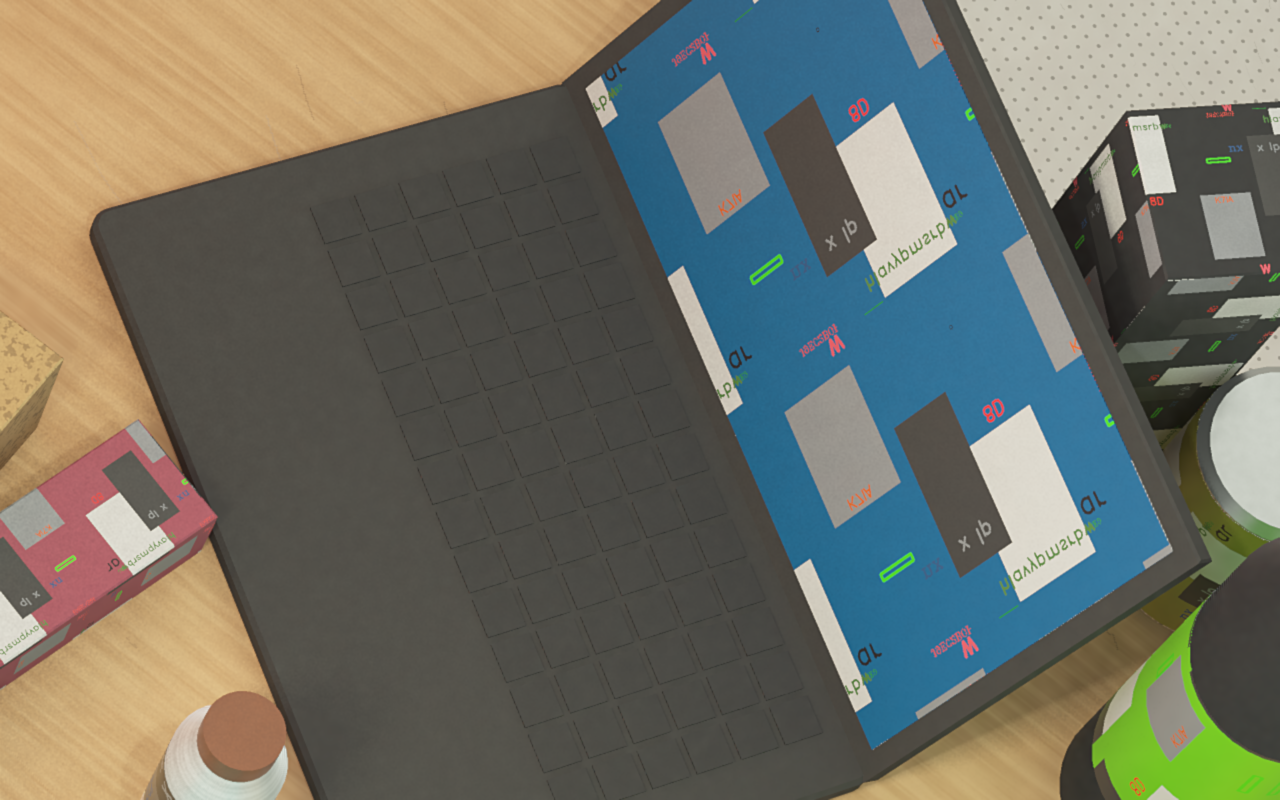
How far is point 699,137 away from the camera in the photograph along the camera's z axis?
2.118 m

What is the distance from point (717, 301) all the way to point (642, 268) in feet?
0.137

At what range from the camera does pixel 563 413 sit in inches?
83.08

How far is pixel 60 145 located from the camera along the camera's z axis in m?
2.115

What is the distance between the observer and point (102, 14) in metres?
2.142

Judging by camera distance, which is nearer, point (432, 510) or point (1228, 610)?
point (1228, 610)

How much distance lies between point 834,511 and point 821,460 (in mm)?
20

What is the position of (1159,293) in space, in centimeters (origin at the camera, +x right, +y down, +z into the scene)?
(19.1, -3.9, 199.5)

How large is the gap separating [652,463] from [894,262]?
13.3 centimetres

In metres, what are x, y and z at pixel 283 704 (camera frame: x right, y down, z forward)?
(-0.134, 0.114, 2.037)

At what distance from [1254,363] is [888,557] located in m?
1.235

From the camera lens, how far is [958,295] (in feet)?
6.664

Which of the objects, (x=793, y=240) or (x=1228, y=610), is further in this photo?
(x=793, y=240)

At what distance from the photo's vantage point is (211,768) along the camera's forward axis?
1.932 metres

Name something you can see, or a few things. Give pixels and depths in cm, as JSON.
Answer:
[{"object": "bottle", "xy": [224, 753], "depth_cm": 192.4}]

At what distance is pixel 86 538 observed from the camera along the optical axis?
6.608ft

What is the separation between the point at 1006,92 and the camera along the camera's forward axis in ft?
10.817
